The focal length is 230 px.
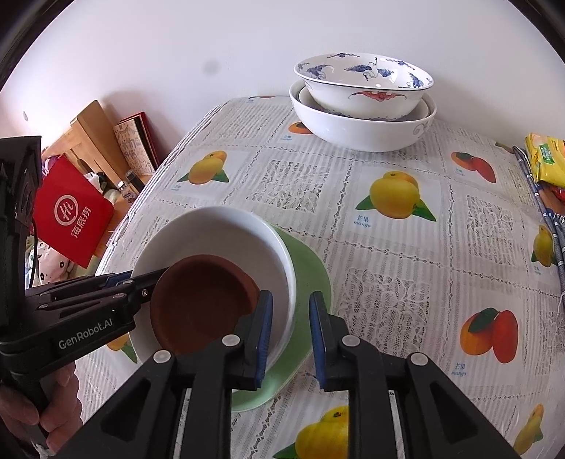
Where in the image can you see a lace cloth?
(396,254)

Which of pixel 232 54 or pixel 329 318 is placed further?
pixel 232 54

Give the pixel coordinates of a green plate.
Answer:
[312,270]

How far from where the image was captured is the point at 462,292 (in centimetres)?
15.2

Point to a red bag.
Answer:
(72,211)

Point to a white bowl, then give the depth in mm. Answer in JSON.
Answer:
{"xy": [228, 232], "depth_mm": 158}

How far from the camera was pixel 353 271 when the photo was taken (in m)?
0.187

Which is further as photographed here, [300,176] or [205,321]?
[300,176]

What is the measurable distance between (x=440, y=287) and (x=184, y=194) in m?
0.314

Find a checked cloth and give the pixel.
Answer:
(564,240)

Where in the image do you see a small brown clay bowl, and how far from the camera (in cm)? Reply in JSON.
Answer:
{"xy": [202, 302], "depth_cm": 13.4}

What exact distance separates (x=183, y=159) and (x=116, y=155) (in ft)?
1.665

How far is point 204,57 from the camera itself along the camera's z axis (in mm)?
358

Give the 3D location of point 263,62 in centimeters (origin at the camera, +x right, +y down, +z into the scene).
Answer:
(-4.0, -32.3, 34.7)

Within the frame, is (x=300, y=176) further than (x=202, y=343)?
Yes

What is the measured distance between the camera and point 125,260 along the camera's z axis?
241 millimetres

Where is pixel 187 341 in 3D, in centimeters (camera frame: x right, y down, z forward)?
(-6.0, 6.8, 11.9)

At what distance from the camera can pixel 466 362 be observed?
0.118 m

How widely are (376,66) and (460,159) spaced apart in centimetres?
19.3

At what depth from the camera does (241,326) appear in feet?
0.286

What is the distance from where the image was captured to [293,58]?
32.6 centimetres

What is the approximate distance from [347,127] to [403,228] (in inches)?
4.62

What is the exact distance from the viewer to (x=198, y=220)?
15.6 centimetres
